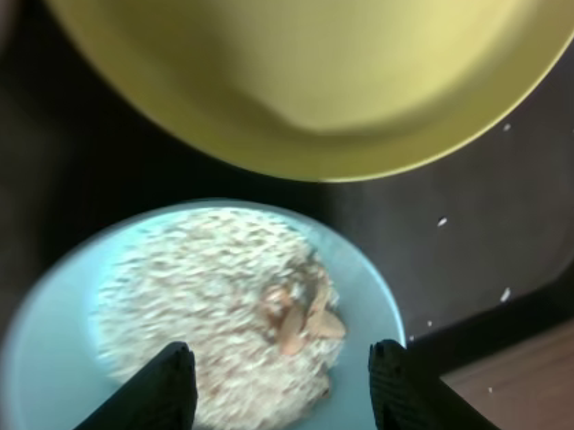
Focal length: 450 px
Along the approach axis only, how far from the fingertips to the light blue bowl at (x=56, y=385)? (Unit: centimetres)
2.5 centimetres
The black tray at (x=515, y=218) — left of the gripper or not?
no
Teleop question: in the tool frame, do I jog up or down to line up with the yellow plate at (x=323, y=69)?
up
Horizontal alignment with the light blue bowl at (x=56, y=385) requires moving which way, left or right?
left
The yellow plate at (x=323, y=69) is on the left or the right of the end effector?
right
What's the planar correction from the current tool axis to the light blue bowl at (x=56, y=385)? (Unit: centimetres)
6.6 centimetres left, then 3.5 centimetres down
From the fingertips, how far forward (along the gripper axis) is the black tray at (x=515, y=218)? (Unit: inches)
3.7 inches
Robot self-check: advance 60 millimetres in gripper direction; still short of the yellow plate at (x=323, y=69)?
yes
